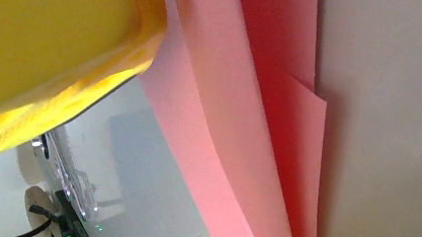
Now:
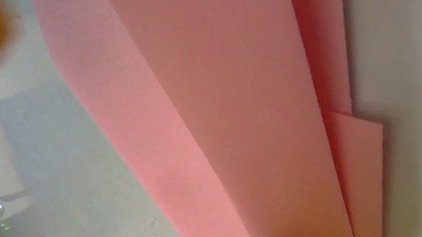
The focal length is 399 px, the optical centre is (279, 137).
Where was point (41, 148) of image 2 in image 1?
[135, 163]
